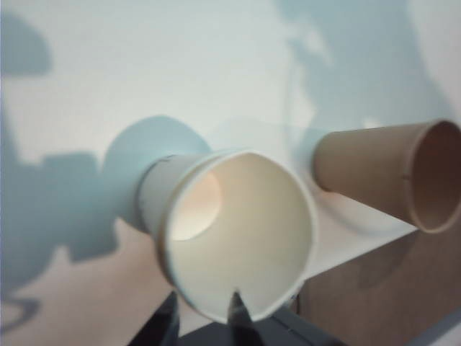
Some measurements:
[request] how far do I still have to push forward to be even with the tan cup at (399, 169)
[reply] roughly 0.115 m
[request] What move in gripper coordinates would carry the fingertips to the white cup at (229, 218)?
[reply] right 0.003 m, down 0.062 m, forward 0.125 m
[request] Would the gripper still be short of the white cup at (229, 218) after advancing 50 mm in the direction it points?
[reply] yes
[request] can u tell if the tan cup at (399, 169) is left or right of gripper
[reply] right
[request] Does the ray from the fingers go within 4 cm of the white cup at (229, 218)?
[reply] no
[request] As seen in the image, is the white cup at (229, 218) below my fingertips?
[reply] no
